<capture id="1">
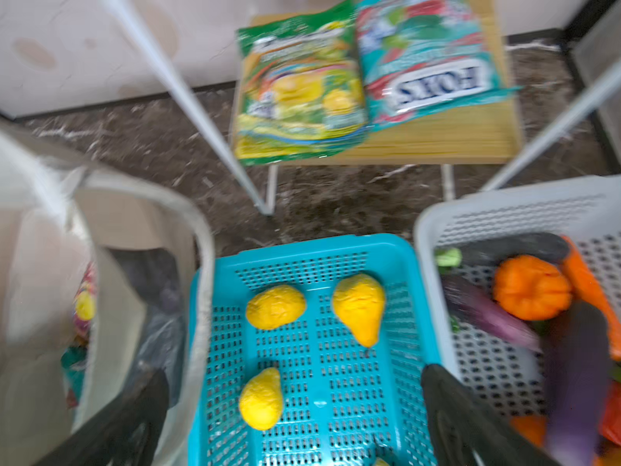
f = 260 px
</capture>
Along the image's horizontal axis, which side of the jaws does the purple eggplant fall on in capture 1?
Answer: right
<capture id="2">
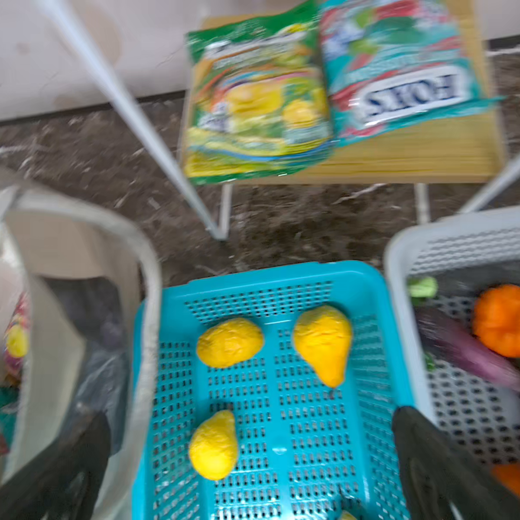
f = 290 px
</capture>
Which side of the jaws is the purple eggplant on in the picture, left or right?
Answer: right
